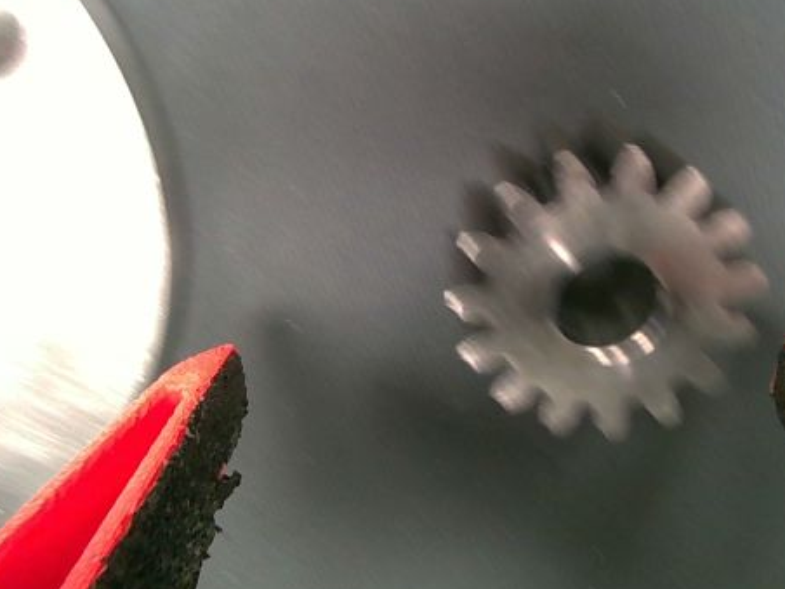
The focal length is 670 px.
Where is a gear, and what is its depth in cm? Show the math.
Position in the image: (626, 219)
Edges: (496, 399), (709, 187)
Span in the image = √((709 − 496)² + (399 − 187)²) = 301 px
True span ≈ 4.7 cm
Depth = focal length × true span / span in the image = 670 × 4.7 / 301 = 10.5 cm
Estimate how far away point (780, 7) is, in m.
0.102
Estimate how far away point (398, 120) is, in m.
0.107
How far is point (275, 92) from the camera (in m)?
0.105
